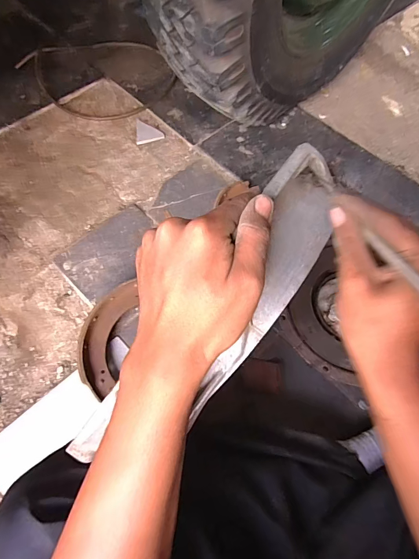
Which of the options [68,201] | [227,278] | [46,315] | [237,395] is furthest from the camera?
[68,201]

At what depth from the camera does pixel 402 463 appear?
0.269 meters

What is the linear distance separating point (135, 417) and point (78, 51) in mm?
1037

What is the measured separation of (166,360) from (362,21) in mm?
965

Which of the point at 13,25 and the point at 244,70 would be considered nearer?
the point at 244,70

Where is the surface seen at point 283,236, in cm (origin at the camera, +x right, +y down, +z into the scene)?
(5.9, -3.4, 28.3)

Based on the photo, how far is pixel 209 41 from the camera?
51.4 cm

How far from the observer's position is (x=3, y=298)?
0.642 m

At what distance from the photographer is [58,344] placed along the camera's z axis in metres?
0.611

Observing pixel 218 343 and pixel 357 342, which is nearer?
pixel 218 343

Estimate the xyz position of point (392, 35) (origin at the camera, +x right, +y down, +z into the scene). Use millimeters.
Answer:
(553, -736, 1064)

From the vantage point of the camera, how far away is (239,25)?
514 millimetres

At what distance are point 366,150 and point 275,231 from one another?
27.23 inches

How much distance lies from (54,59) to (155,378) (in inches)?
39.48

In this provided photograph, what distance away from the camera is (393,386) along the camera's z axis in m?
0.257

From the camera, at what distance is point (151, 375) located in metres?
0.222

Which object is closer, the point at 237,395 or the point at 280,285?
the point at 280,285

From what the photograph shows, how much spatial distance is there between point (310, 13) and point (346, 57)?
6.61 inches

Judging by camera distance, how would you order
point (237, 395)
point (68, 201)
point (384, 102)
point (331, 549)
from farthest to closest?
point (384, 102) > point (68, 201) > point (237, 395) > point (331, 549)

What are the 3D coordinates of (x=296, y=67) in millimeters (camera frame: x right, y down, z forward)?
(175, -427, 711)

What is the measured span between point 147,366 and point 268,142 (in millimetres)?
735

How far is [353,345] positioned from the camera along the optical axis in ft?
0.884

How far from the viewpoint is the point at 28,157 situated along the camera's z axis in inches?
30.64
